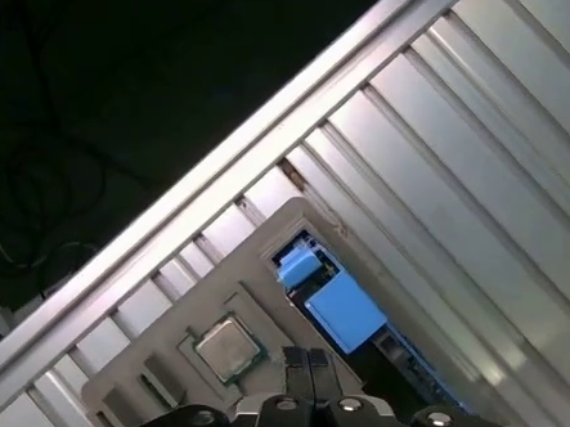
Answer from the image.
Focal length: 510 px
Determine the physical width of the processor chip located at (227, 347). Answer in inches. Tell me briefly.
1.3 in or so.
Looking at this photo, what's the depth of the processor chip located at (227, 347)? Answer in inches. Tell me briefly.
Estimated at 13.1 in.
